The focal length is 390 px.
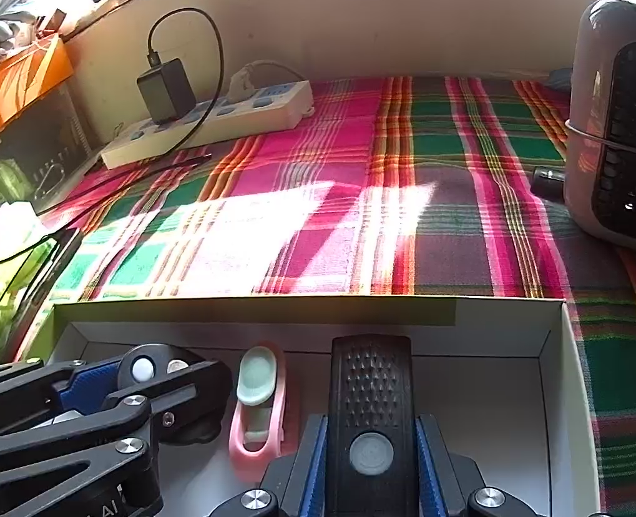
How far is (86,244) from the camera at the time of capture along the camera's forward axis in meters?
0.292

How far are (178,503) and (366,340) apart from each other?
98 mm

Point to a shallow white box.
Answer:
(558,341)

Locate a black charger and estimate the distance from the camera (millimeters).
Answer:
(167, 91), 364 millimeters

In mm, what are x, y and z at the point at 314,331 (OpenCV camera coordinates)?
(-2, 28, 145)

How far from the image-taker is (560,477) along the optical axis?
0.087 meters

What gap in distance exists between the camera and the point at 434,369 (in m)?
0.137

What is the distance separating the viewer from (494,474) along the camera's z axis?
10.2 cm

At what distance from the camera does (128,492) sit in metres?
0.071

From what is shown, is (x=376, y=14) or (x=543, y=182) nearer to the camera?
(x=543, y=182)

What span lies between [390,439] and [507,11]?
43.8 centimetres

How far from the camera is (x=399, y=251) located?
0.192 metres

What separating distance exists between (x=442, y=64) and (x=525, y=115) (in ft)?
0.461

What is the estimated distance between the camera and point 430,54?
0.386 meters

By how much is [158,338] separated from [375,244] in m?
0.119

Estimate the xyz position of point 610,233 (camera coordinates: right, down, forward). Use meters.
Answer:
(0.145, -0.020, 0.153)

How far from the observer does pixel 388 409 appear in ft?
0.347

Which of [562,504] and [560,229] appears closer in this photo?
[562,504]

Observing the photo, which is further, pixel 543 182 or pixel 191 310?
pixel 543 182
